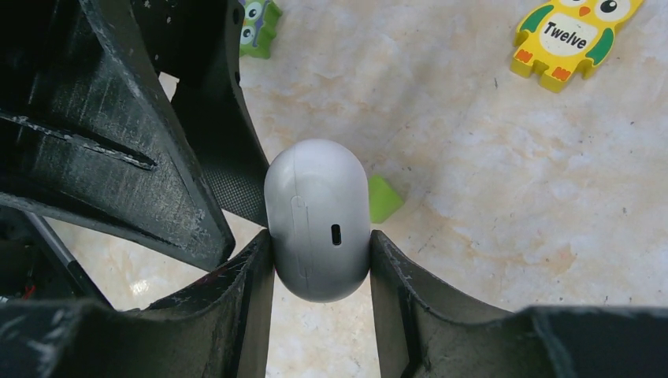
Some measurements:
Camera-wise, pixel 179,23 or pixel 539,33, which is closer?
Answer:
pixel 179,23
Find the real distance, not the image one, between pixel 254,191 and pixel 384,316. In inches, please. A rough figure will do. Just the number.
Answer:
3
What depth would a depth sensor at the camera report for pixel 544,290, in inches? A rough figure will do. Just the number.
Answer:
8
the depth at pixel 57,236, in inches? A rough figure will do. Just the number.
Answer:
16
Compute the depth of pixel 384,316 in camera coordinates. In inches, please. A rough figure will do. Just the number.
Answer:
5
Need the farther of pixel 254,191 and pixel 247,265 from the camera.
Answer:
pixel 254,191
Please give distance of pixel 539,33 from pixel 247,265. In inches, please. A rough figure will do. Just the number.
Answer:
9
